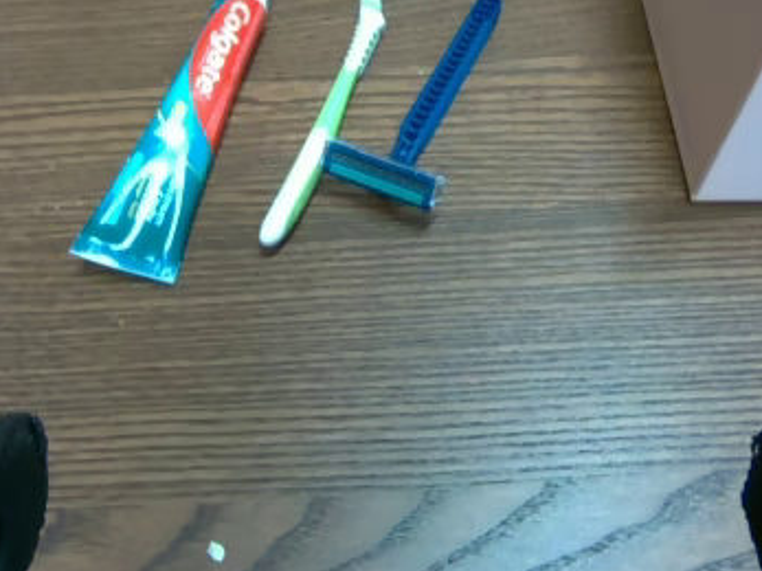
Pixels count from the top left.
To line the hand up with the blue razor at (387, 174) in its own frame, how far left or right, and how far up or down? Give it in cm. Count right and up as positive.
(-0.5, -2.6)
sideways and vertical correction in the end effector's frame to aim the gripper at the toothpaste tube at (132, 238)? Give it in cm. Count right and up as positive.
(-8.8, -4.2)
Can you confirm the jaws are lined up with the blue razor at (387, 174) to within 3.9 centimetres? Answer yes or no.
Yes
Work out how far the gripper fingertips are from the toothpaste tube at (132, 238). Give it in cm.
16.5
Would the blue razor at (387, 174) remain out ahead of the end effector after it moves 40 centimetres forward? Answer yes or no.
No
